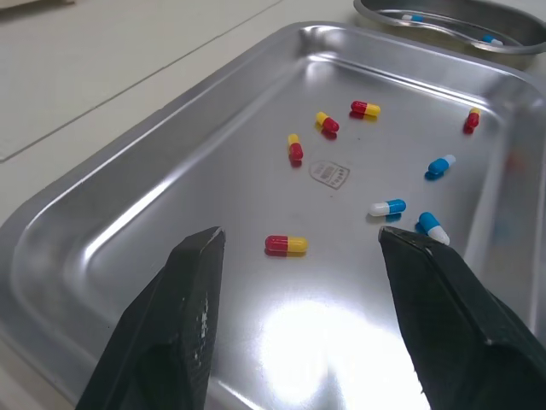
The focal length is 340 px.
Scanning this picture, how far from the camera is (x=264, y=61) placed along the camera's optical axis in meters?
0.249

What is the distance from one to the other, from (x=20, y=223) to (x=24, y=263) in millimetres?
19

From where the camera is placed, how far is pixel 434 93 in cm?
26.1

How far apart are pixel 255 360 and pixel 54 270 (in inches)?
3.63

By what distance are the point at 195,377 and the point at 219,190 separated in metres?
0.128

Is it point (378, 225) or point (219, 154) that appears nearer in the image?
point (378, 225)

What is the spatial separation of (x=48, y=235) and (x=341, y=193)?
145mm

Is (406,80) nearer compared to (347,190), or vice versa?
(347,190)

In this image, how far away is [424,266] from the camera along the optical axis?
0.246 ft

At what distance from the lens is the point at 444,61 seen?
25.4 cm

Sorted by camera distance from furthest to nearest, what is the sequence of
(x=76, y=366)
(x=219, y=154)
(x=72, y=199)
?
(x=219, y=154), (x=72, y=199), (x=76, y=366)

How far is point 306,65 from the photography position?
282 millimetres

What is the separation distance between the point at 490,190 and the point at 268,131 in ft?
0.458

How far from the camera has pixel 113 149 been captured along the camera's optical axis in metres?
0.170

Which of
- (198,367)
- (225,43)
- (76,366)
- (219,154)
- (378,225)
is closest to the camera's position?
(198,367)

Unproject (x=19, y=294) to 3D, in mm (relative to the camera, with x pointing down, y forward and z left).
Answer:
(32, 121, 93)

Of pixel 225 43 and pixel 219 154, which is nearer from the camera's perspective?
pixel 219 154

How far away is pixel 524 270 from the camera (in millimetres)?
138

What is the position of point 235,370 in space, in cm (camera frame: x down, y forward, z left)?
(6.3, 12.7, 1.5)

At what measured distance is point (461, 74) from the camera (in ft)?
0.826

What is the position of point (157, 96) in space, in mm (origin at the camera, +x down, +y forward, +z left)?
(-82, 251, 88)

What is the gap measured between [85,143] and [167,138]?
0.212 feet

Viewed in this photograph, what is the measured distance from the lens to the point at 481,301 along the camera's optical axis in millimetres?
63
